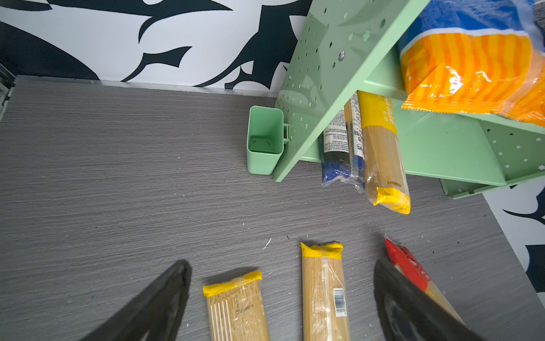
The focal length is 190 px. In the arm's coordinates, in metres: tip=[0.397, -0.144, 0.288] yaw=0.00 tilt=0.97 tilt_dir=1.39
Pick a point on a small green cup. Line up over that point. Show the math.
Small green cup: pixel (267, 117)
Spot straight below the gripper: (237, 271)
Offset right in the image ≈ 0.028 m
Offset up in the image ≈ 0.249 m
Image right, in the arm's axes = (cos(yaw), sin(yaw)) = (cos(0.00), sin(0.00)) = (1.000, 0.000)
Image up, in the arm's axes = (-sin(yaw), cos(yaw)) = (0.000, 1.000)
Move = offset right × image right + offset up × image up = 0.028 × (1.000, 0.000) + 0.249 × (0.000, 1.000) = (0.028, 0.249) m
Goal = tip + move = (0.397, -0.144) + (0.028, 0.249) = (0.425, 0.105) m
Length of the move = √(0.028² + 0.249²) = 0.251 m
Lined up already (within 0.02 m)? 0.251 ≥ 0.02, so no
